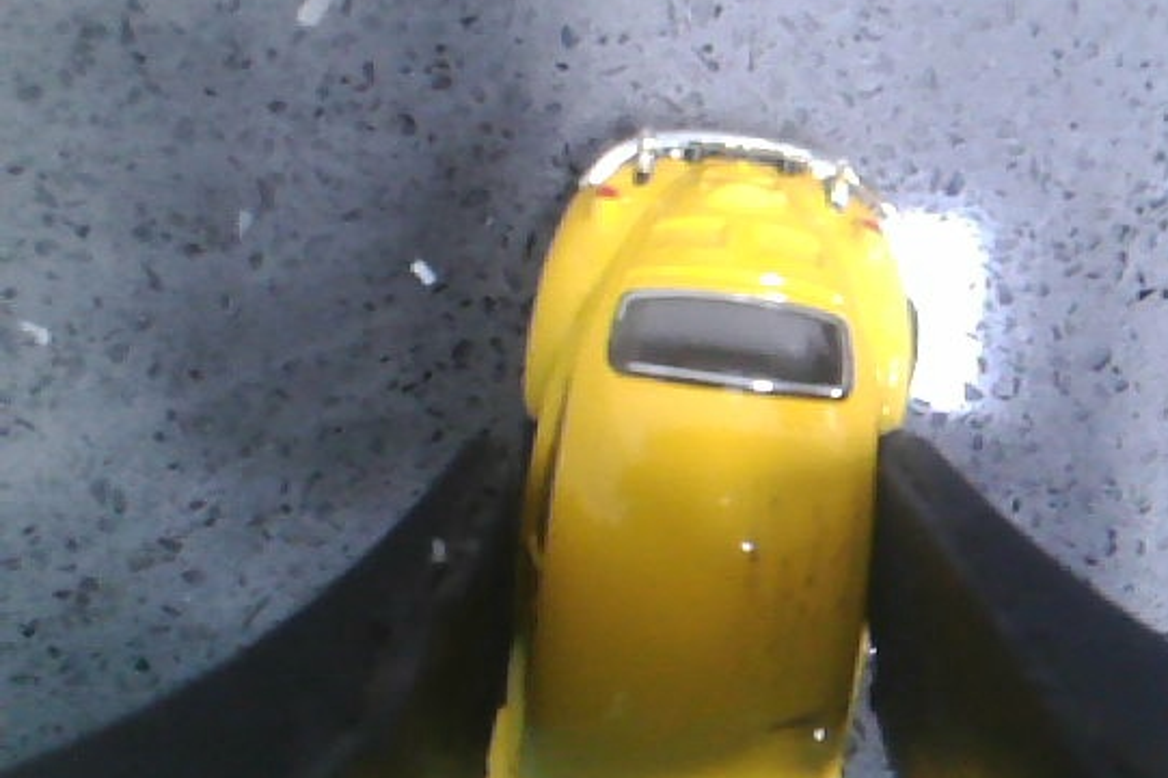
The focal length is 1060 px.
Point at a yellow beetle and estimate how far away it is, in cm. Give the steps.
Location: (717, 374)
Opposite edges: (529, 473), (870, 509)
Size in the image = sqrt((870 - 529)^2 + (509 - 473)^2) = 343 px
Real size: about 3.3 cm
Depth = focal length * real size / size in the image = 1060 * 3.3 / 343 = 10.2 cm
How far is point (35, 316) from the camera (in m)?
0.14
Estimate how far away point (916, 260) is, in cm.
13.8
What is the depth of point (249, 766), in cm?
5.4
